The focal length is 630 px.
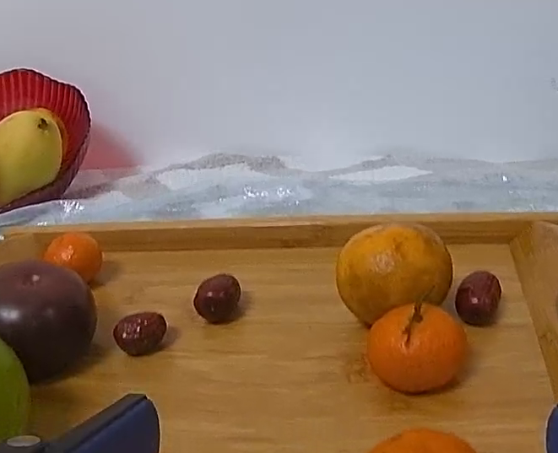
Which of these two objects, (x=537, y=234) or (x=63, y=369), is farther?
(x=537, y=234)

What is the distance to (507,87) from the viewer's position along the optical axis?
612 mm

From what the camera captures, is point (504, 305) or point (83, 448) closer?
point (83, 448)

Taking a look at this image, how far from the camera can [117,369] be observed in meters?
0.286

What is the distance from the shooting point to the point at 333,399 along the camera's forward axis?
9.84 inches

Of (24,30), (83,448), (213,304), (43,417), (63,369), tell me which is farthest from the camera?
(24,30)

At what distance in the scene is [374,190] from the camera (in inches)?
19.85

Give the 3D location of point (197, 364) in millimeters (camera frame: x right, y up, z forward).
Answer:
(-39, -63, 284)

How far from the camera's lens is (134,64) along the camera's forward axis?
67.0 centimetres

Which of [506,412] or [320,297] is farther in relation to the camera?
[320,297]

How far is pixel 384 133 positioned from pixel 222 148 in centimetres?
17.8

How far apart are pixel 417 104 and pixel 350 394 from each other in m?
0.448

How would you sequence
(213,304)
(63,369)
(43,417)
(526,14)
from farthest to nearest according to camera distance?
1. (526,14)
2. (213,304)
3. (63,369)
4. (43,417)

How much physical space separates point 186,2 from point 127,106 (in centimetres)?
13.8

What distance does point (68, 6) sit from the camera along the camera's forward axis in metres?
0.653

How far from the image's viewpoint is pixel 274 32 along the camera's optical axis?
63.2cm

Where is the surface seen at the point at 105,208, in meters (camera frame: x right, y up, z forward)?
(-0.138, 0.015, 0.486)

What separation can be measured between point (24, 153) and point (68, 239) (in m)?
0.192

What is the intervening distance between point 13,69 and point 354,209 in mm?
427

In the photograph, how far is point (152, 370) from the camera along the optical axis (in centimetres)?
28.2

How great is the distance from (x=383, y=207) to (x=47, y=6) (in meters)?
0.463

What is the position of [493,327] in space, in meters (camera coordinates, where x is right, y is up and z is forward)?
(0.100, -0.047, 0.280)

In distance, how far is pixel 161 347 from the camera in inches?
11.82
